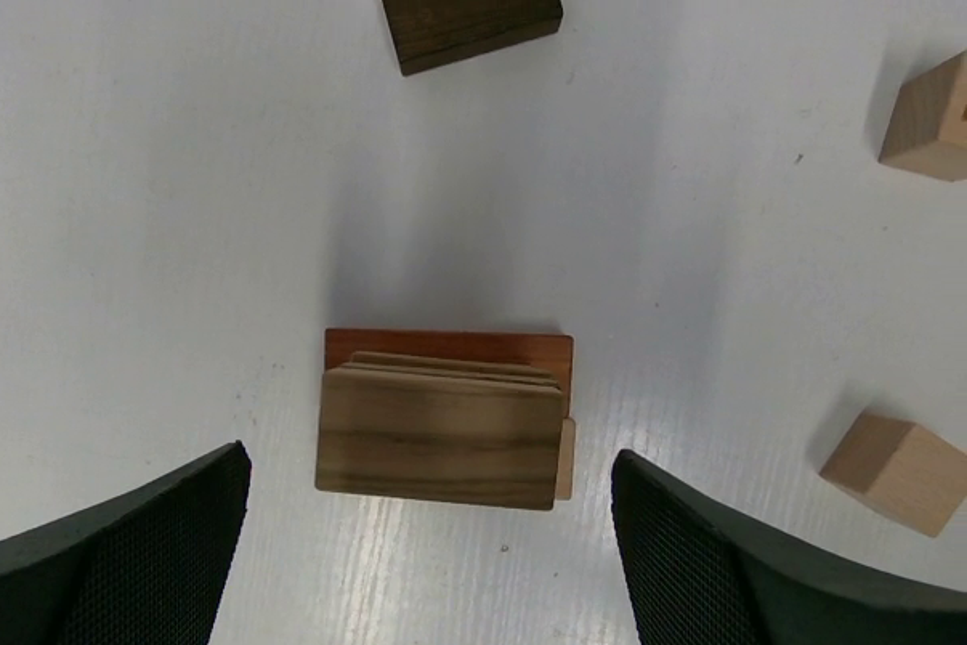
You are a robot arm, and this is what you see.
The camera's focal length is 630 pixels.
If you push the light tan cube at x=905, y=472 sideways from its left side, as seen from the camera, does it move away from the gripper or toward the gripper?

Away from the gripper.

The arm sets a ruler down so it separates the light tan cube at x=905, y=472 from the dark brown block at x=438, y=31. Which side of the ruler is the light tan cube at x=905, y=472 on in the image, left or right?

Right.

